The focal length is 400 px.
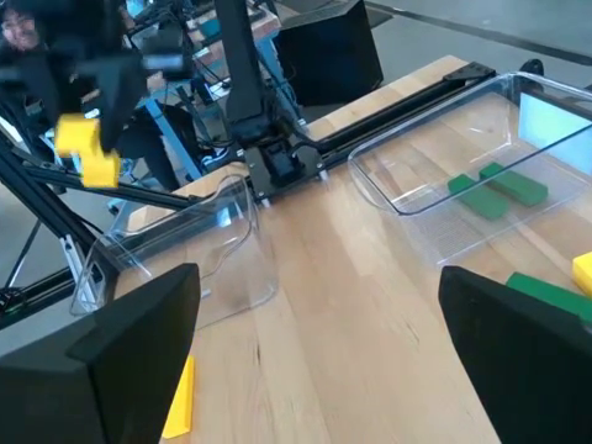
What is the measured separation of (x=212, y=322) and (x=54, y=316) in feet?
1.225

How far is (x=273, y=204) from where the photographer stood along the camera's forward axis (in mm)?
651

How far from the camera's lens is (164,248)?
66.5cm

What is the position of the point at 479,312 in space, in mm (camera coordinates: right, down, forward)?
(41, 20, 90)

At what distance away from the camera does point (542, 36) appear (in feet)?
7.471

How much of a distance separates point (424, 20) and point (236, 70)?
3.029 m

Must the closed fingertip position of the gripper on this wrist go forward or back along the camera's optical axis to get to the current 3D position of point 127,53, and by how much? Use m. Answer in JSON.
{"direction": "forward", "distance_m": 0.217}

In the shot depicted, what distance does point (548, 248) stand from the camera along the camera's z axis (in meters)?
0.413

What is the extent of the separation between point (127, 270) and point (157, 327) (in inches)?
25.14

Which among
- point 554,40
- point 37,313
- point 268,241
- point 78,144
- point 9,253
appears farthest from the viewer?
point 9,253

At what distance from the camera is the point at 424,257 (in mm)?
452

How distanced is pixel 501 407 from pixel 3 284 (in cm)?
320.3

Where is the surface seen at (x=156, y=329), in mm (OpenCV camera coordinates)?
(-29, 23, 81)

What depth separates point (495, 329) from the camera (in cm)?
8.4

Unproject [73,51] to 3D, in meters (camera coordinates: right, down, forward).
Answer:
(-0.185, -0.142, 0.316)

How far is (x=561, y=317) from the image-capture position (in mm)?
78

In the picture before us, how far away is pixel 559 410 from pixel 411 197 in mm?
490

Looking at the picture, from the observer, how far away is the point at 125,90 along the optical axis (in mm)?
325

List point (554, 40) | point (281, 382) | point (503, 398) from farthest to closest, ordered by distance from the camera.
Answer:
point (554, 40) > point (281, 382) > point (503, 398)

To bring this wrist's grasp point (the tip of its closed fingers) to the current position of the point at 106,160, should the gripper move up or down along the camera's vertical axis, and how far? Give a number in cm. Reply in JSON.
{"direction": "up", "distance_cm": 6.9}

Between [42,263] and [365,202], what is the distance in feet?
8.807

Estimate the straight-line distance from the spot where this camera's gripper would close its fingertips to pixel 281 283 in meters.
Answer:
0.410

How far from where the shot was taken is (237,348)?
464 mm

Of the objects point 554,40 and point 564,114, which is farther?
point 554,40

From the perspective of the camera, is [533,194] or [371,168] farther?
[371,168]

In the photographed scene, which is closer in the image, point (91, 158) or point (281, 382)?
point (91, 158)

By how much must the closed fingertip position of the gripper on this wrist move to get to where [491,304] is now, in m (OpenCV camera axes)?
(0.036, 0.000, -0.024)
